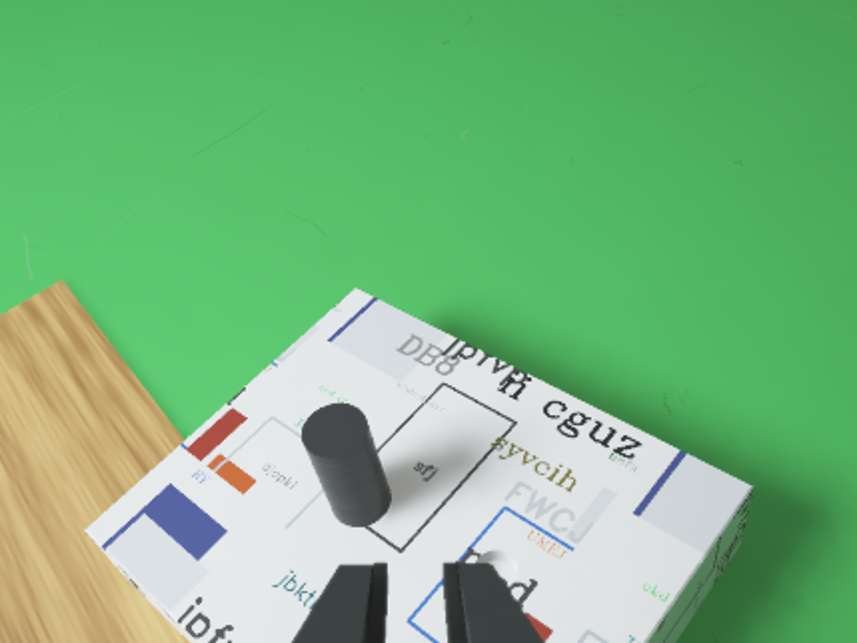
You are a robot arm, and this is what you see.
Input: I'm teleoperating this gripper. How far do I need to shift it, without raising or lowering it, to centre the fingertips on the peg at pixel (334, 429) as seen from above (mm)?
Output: 59
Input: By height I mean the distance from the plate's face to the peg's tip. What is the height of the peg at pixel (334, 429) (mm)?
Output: 29
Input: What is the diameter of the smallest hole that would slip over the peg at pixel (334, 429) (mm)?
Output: 15
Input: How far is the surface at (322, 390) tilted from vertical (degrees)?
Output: 90
